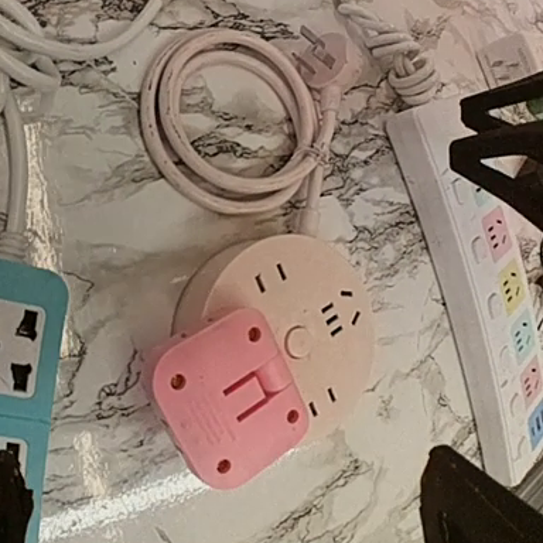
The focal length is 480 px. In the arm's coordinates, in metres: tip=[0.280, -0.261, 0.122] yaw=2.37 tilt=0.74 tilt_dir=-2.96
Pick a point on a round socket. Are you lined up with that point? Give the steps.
Round socket: at (308, 310)
Spot straight below the gripper: (97, 394)
Error right in the picture ≈ 0.092 m
Error up in the picture ≈ 0.036 m
Picture right, in the arm's axes = (cos(yaw), sin(yaw)) = (cos(2.37), sin(2.37)) = (-0.717, 0.697)
Picture up, in the arm's axes = (-sin(yaw), cos(yaw)) = (-0.697, -0.717)
Move = error right × picture right + error up × picture up = 0.092 × (-0.717, 0.697) + 0.036 × (-0.697, -0.717) = (-0.091, 0.038) m
Goal = tip + move = (0.280, -0.261) + (-0.091, 0.038) = (0.189, -0.223) m
Distance to move = √((-0.091)² + 0.038²) = 0.099 m
Lined up (within 0.02 m)? 0.099 ≥ 0.02, so no
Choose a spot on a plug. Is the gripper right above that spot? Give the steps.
Plug: at (235, 420)
Spot straight below the gripper: (97, 394)
Error right in the picture ≈ 0.042 m
Error up in the picture ≈ -0.006 m
Picture right, in the arm's axes = (cos(yaw), sin(yaw)) = (cos(2.37), sin(2.37)) = (-0.717, 0.697)
Picture up, in the arm's axes = (-sin(yaw), cos(yaw)) = (-0.697, -0.717)
Move = error right × picture right + error up × picture up = 0.042 × (-0.717, 0.697) + (-0.006) × (-0.697, -0.717) = (-0.026, 0.034) m
Goal = tip + move = (0.280, -0.261) + (-0.026, 0.034) = (0.254, -0.227) m
Distance to move = √((-0.026)² + 0.034²) = 0.043 m
Lined up (within 0.02 m)? 0.043 ≥ 0.02, so no
